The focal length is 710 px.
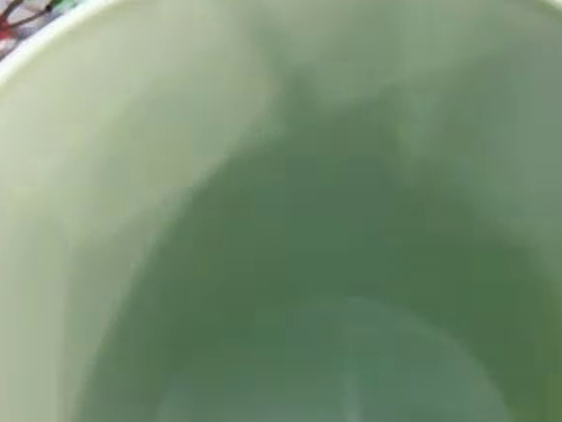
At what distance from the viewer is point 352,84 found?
0.12 meters

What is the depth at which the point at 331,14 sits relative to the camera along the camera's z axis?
0.12 meters

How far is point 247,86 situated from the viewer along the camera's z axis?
12.2 centimetres

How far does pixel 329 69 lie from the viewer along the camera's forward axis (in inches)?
4.76

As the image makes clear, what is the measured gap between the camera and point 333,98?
0.12 meters

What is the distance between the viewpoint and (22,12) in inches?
34.27
